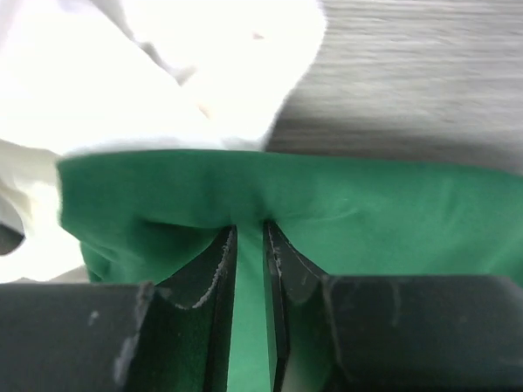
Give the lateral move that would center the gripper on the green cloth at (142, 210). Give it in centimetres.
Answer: 4.3 cm to the left.
